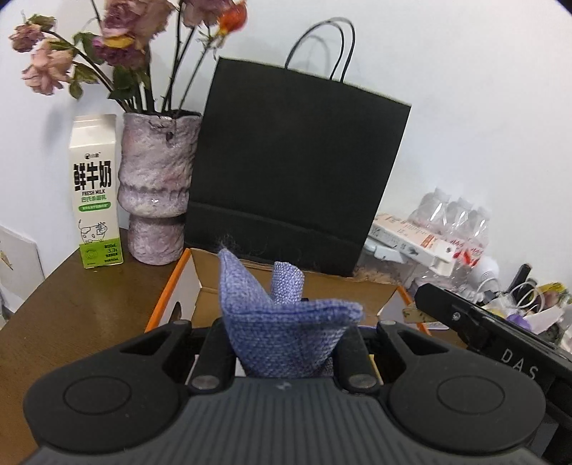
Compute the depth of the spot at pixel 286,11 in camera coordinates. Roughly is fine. approximately 320 millimeters
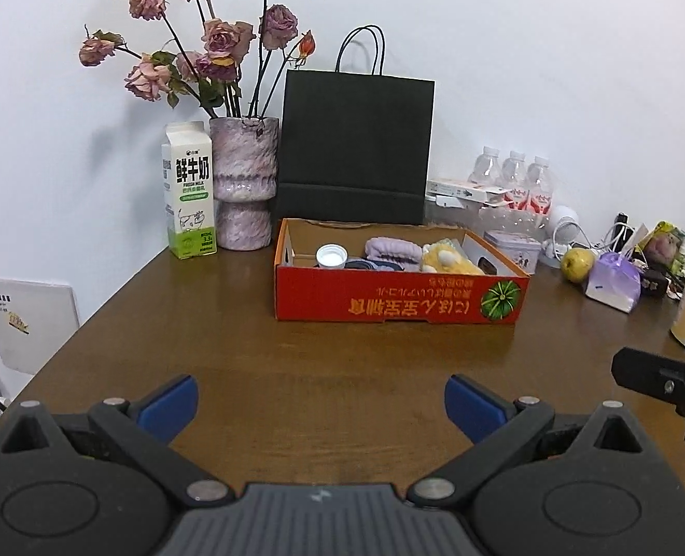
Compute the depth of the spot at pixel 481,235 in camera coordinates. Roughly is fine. approximately 753 millimeters
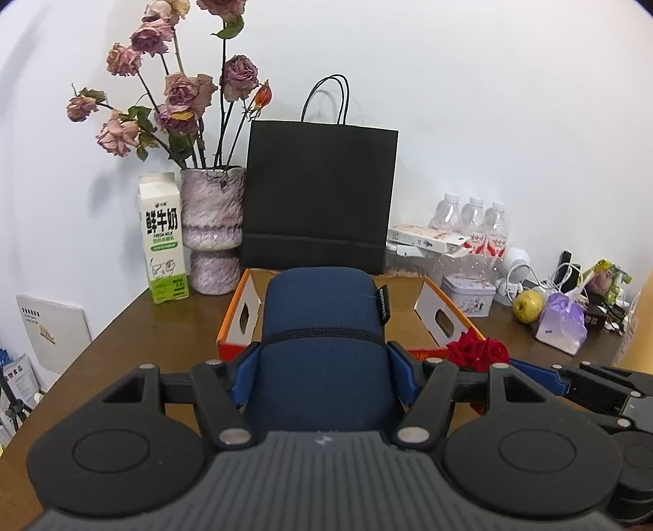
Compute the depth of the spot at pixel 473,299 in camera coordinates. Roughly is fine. approximately 556 millimeters
